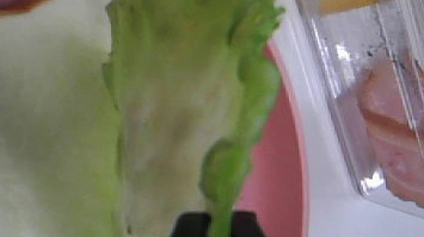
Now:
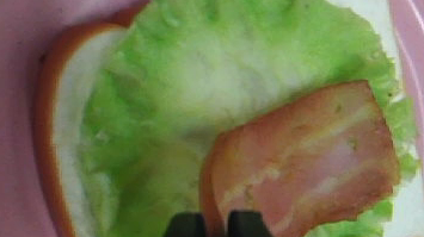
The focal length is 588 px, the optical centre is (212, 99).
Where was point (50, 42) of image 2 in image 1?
out of view
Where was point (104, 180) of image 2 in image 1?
out of view
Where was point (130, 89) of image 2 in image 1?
out of view
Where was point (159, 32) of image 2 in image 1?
out of view
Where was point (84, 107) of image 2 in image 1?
out of view
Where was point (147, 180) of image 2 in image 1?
out of view
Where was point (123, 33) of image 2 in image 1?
out of view
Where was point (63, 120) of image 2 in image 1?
out of view
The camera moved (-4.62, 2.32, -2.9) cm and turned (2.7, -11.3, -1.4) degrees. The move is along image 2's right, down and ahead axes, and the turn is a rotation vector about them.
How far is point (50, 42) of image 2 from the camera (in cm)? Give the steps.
Same point in image 1: out of view, so can't triangulate
Estimated depth ≈ 17.3 cm
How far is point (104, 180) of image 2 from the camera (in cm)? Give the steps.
Same point in image 1: out of view, so can't triangulate
Estimated depth ≈ 15.9 cm
